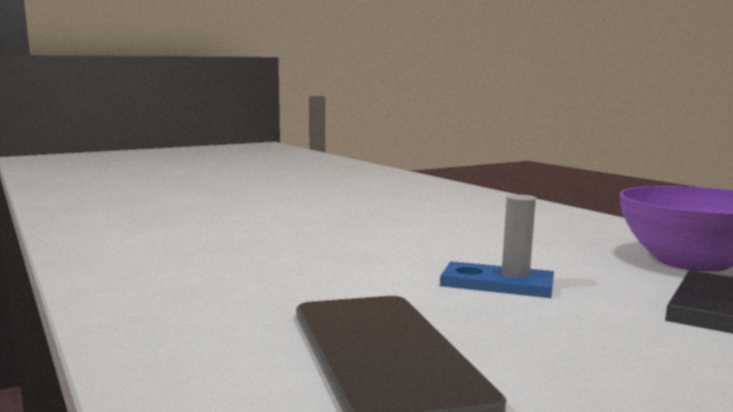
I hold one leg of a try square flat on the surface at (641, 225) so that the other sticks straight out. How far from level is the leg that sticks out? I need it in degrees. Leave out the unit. 25
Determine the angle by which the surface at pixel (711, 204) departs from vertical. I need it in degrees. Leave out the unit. 18
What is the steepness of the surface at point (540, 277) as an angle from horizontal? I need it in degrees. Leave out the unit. 0
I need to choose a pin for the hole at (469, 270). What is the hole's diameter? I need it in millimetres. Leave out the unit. 20
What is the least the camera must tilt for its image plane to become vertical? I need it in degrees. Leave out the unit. 11
